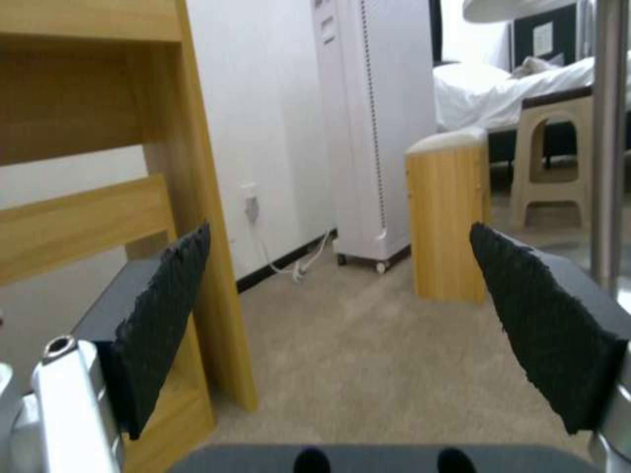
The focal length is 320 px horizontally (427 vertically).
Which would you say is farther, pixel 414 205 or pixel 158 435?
pixel 414 205

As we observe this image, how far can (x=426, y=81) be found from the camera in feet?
5.113

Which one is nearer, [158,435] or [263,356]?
[158,435]

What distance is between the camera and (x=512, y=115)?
1.941m

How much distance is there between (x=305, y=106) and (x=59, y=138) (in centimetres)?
129.5

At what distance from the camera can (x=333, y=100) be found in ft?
4.693

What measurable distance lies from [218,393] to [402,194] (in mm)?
1018

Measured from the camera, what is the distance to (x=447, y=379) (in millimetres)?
824

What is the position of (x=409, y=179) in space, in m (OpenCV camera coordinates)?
(0.336, -0.149, 1.145)

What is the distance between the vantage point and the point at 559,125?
5.197 ft

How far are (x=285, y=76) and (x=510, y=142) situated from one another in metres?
1.432

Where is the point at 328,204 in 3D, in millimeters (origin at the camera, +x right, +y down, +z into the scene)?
(78, -146, 2052)

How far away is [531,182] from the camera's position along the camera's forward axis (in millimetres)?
1613

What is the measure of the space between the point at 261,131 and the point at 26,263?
122.4cm

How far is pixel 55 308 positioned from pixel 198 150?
824mm

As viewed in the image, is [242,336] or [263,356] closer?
[242,336]

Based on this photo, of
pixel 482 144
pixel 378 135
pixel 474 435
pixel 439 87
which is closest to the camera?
pixel 474 435

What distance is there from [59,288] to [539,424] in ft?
4.767

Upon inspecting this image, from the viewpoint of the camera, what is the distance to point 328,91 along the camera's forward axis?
56.82 inches

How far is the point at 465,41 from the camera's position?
137.11 inches

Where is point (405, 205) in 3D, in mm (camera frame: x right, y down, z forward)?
(425, -104, 1522)

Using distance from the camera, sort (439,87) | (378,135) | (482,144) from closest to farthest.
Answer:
(482,144) → (378,135) → (439,87)

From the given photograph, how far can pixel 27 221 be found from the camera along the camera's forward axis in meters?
0.561
